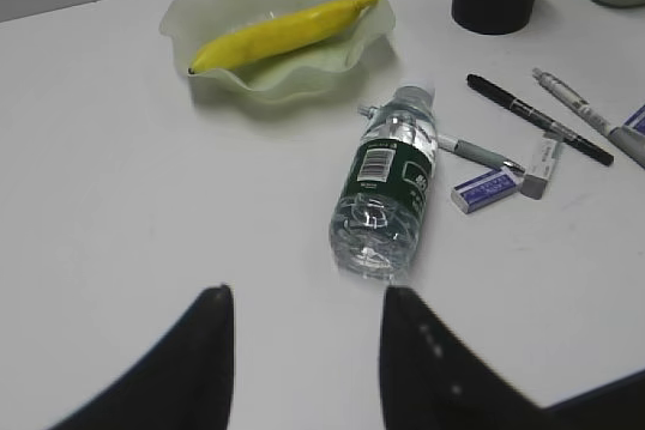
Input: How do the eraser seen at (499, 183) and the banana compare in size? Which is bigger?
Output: banana
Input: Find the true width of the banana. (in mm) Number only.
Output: 32
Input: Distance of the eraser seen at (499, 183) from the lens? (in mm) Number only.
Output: 444
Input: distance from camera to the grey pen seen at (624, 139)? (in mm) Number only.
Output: 468
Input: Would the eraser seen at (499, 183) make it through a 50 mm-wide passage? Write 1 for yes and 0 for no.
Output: 1
